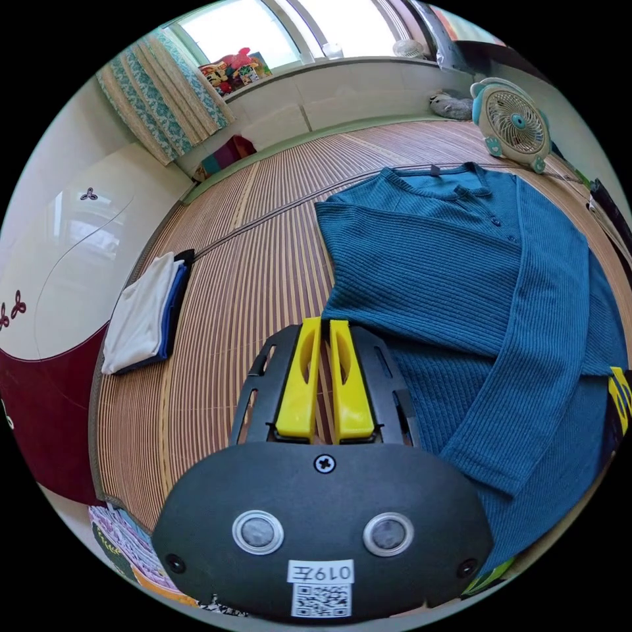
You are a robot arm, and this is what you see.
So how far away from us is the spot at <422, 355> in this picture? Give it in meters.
0.162 meters.
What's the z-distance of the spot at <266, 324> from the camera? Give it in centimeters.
24.7 centimeters.
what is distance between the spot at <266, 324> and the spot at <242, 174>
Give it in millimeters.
933 millimeters.
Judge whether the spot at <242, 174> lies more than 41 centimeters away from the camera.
Yes.
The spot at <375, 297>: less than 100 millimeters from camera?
No.
